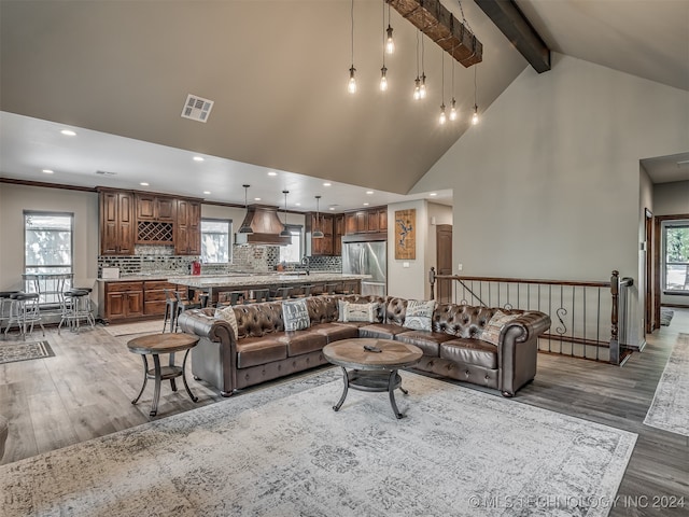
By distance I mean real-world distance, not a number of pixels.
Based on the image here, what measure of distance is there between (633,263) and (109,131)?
6946 mm

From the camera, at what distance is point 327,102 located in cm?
496

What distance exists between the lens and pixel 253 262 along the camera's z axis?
9938 mm

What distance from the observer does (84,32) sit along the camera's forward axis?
317 cm

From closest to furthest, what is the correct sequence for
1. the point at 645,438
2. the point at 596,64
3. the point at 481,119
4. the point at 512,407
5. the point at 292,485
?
1. the point at 292,485
2. the point at 645,438
3. the point at 512,407
4. the point at 596,64
5. the point at 481,119

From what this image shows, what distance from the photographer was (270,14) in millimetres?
3686

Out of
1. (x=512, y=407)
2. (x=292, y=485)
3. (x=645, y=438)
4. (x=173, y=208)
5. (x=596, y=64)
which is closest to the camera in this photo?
(x=292, y=485)

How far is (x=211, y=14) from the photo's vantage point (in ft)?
11.3

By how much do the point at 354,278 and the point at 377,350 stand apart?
4.74 m

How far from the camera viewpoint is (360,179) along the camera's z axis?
684cm

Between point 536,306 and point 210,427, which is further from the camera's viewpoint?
point 536,306

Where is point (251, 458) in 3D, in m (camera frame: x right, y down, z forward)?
(-0.64, 1.37, 2.51)

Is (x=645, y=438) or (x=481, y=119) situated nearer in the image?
(x=645, y=438)

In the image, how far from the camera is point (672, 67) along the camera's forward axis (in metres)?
4.25

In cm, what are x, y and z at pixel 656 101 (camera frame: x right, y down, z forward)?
(421, -212, 495)

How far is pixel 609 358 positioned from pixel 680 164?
3144 mm

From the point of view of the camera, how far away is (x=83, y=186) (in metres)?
7.38

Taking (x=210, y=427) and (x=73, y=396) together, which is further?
(x=73, y=396)

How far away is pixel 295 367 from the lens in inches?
164

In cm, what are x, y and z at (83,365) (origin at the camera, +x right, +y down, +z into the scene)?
(-331, 136, 465)

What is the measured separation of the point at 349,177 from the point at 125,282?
198 inches

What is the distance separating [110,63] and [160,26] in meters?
0.61

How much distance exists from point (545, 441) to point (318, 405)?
1849 millimetres
